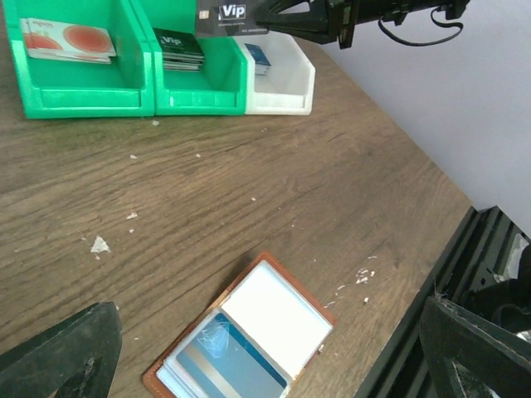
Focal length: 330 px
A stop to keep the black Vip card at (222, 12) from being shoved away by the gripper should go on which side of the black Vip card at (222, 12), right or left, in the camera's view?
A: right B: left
B
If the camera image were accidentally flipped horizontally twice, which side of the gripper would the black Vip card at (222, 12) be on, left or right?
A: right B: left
B
